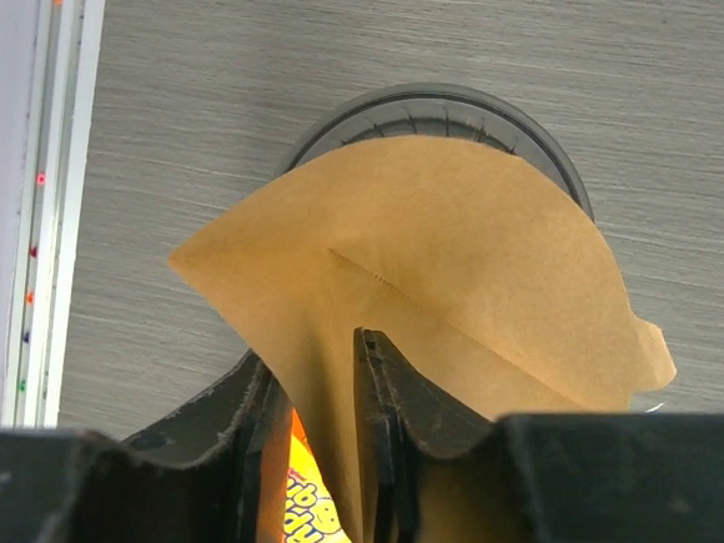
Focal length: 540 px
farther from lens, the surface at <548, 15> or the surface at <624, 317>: The surface at <548, 15>
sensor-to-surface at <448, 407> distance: 3.4 inches
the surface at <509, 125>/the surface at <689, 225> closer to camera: The surface at <509, 125>
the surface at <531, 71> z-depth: 14.2 inches
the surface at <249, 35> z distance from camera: 14.5 inches
